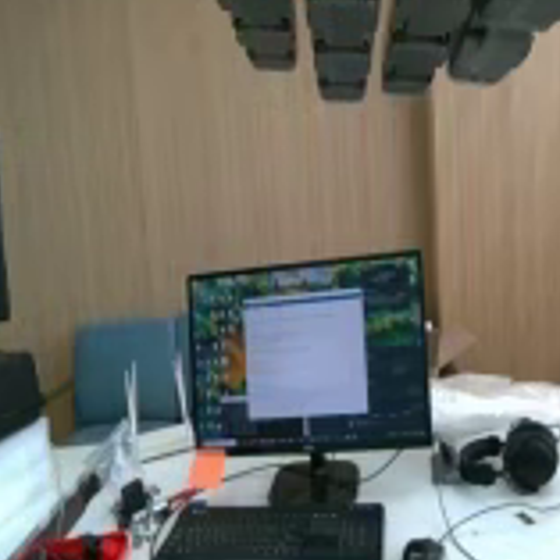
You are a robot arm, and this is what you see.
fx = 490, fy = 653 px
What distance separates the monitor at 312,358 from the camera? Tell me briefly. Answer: Depth: 1086 mm.
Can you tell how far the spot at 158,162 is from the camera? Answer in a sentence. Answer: It's about 2774 mm away.
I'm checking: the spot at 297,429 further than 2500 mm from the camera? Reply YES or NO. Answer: NO
